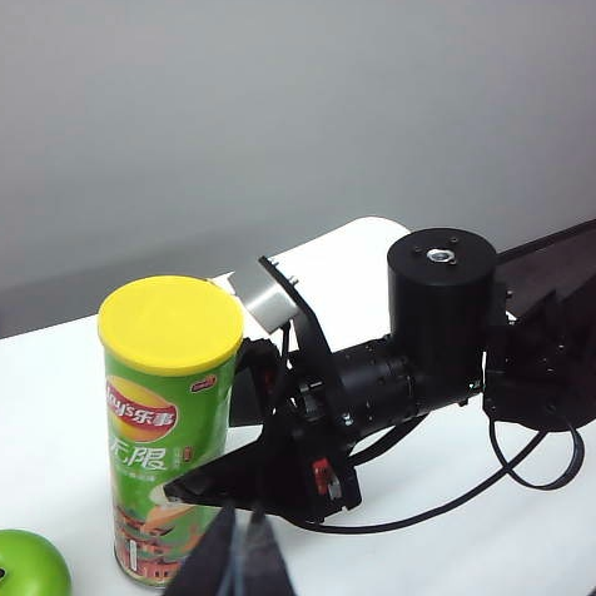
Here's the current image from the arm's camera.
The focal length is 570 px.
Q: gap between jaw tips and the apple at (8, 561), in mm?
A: Approx. 291 mm.
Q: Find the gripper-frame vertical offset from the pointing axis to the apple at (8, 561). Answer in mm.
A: Down: 204 mm.
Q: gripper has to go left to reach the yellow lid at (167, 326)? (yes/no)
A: Yes.
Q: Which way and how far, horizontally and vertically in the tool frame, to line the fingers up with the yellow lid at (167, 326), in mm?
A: Left: 55 mm and down: 68 mm.
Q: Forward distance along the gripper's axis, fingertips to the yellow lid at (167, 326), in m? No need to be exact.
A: Approx. 0.17 m.
